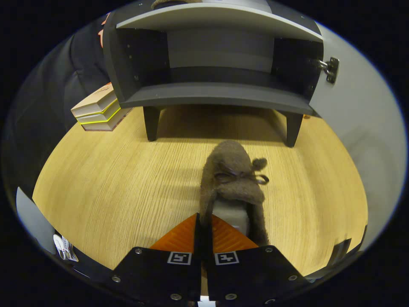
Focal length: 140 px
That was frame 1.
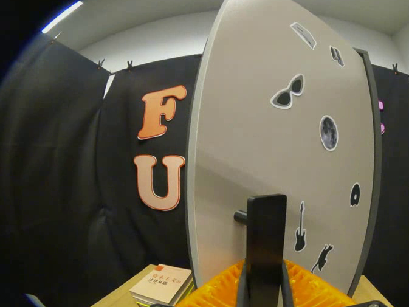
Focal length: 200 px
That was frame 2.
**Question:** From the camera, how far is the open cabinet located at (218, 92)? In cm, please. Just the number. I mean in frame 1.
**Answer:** 20.9

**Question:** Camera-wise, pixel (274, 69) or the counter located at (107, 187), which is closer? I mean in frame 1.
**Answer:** counter located at (107, 187)

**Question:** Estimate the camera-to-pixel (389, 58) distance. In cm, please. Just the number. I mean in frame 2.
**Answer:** 82.2

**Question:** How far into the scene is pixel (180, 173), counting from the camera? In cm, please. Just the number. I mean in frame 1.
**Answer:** 23.0

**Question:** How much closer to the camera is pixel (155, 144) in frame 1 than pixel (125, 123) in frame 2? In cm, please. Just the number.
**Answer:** 76.3

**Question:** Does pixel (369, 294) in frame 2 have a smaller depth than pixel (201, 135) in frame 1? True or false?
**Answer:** False

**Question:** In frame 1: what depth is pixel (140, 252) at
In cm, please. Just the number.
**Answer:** 5.9

